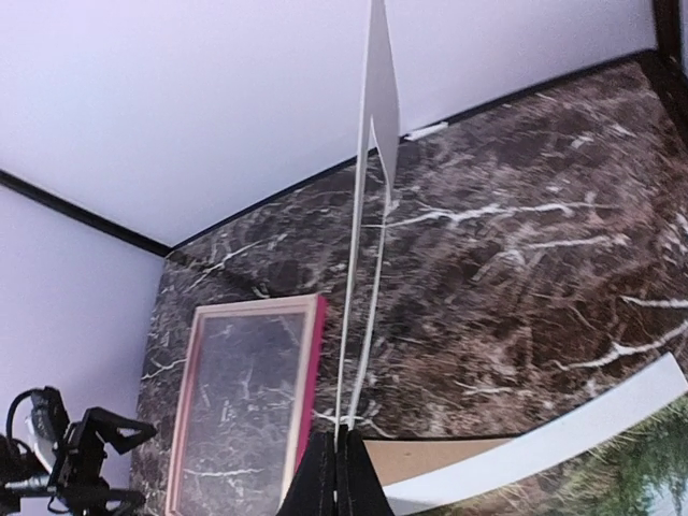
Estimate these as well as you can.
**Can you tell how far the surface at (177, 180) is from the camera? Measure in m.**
The range from the camera to the surface at (177, 180) is 0.689 m.

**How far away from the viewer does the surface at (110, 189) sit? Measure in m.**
In camera coordinates, the surface at (110, 189) has a depth of 0.732 m.

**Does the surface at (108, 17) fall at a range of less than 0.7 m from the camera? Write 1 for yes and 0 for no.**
1

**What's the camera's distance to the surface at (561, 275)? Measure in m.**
The camera sees the surface at (561, 275) at a depth of 0.305 m.

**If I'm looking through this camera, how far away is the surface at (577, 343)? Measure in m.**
The range from the camera to the surface at (577, 343) is 0.273 m.

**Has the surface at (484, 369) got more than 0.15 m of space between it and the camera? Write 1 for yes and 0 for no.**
1

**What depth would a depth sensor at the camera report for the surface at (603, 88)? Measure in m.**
The range from the camera to the surface at (603, 88) is 0.321 m.

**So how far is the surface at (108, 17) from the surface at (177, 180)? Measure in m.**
Measured in 3D, the distance from the surface at (108, 17) to the surface at (177, 180) is 0.376 m.

